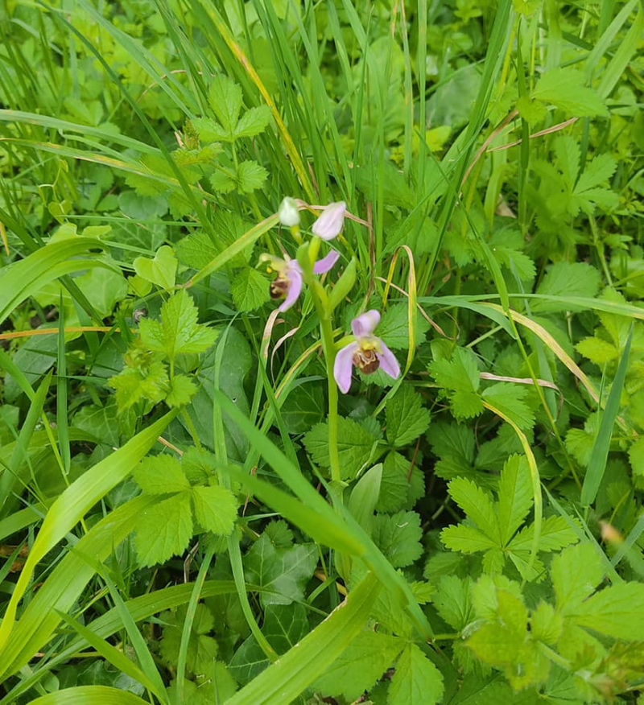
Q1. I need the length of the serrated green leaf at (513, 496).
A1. Judging from the image, the serrated green leaf at (513, 496) is about 3 centimeters long.

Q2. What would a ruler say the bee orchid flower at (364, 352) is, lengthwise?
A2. Measured along its longest side, the bee orchid flower at (364, 352) is about 3 centimeters.

